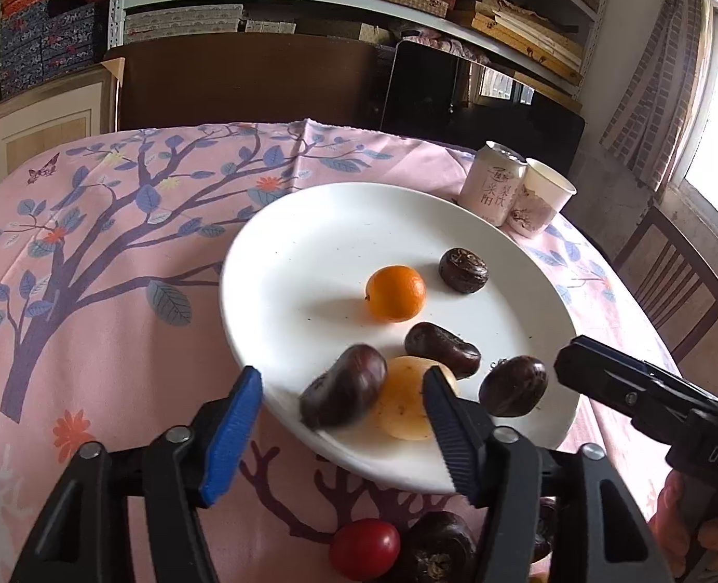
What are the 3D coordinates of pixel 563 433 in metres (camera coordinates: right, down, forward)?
(0.117, 0.079, 0.141)

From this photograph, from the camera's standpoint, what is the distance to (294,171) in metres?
0.328

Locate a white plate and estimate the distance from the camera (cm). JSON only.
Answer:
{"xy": [304, 243], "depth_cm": 24.0}

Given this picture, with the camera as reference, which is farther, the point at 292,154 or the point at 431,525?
the point at 292,154

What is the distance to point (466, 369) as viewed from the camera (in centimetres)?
16.2

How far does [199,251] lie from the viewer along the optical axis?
22.6 centimetres

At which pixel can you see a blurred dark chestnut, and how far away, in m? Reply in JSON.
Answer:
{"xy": [346, 392], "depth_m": 0.118}

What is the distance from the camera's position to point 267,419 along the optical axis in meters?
0.152

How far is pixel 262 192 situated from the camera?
297 mm

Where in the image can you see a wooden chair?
[673,284]

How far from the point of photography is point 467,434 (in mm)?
78

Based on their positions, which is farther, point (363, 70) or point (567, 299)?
point (363, 70)

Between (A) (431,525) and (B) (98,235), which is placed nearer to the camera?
(A) (431,525)

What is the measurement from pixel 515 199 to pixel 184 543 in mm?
403

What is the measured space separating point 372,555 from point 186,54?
1.134 m

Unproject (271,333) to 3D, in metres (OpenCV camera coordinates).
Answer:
(-0.050, 0.024, 0.177)

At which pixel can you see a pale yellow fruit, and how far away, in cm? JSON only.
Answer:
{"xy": [405, 404], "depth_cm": 13.5}

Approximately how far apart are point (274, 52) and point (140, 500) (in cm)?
106.9

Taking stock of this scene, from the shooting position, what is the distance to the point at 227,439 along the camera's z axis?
7.5 cm

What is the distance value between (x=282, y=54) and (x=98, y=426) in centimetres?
103.5

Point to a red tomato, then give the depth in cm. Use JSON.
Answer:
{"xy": [365, 549], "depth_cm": 9.8}

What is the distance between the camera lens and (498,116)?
0.994 metres
